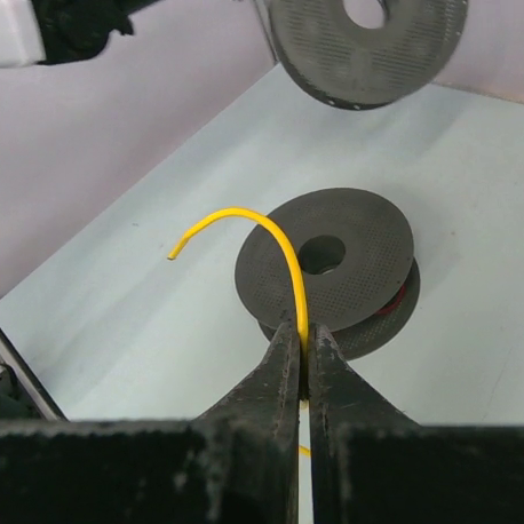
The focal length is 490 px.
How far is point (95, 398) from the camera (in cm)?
58.8
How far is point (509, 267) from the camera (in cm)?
53.5
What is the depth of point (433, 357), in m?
0.498
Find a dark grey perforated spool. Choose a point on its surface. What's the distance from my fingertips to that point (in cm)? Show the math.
Where the fingertips would meet: pixel (305, 333), depth ~ 14.9 cm
Dark grey perforated spool: pixel (355, 65), depth ~ 47.9 cm
Ahead = object depth - fingertip depth = 47.9 - 14.9 = 33.0 cm
Right of the fingertips ~ 4.7 cm
Down from the fingertips ~ -22.3 cm
Straight-line distance = sqrt(ahead**2 + right**2 + down**2) = sqrt(33.0**2 + 4.7**2 + (-22.3)**2) = 40.1 cm
